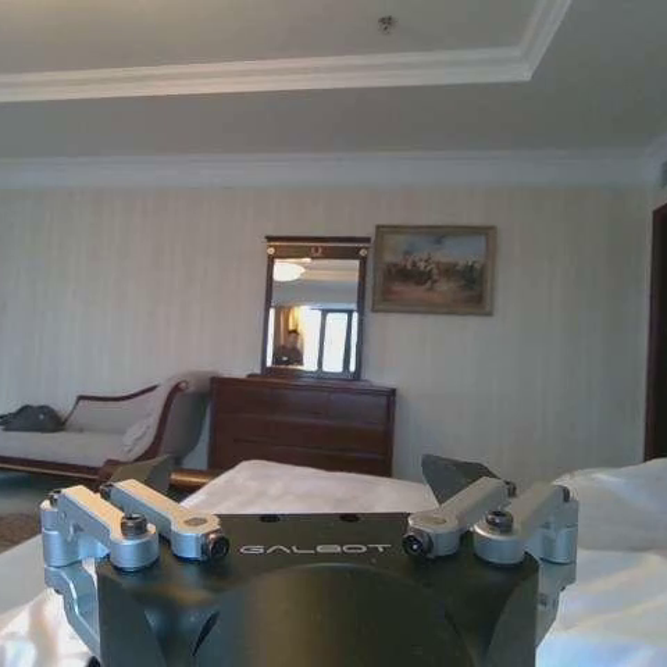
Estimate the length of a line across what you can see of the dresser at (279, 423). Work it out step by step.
Real size ≈ 109.2 cm
Edges: (211, 421), (392, 427)
Apparent size = √((392 - 211)² + (427 - 421)²) = 181 px
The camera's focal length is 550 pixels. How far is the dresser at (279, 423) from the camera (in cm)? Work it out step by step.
Depth = focal length · real size / apparent size = 550 · 109.2 / 181 = 331.8 cm
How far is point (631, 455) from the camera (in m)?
3.300
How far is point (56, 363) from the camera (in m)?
4.087
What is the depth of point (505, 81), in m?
2.678
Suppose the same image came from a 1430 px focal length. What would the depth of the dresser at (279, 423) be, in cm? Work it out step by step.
Depth = focal length · real size / apparent size = 1430 · 109.2 / 181 = 862.7 cm
